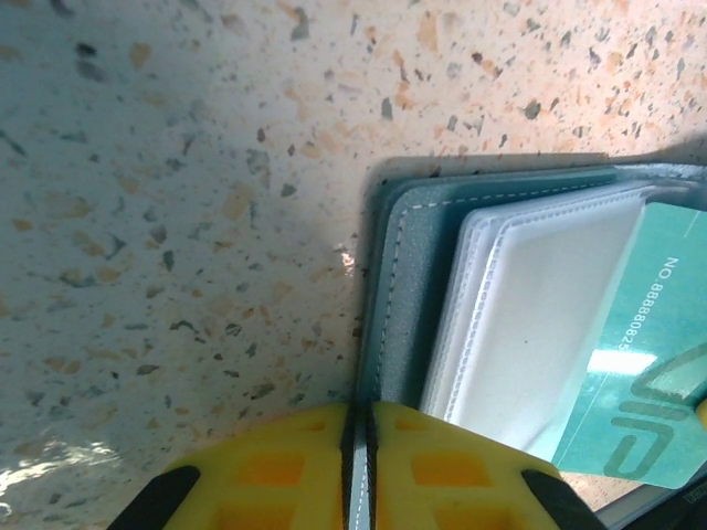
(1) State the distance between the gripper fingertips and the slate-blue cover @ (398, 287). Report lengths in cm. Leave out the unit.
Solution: 3.4
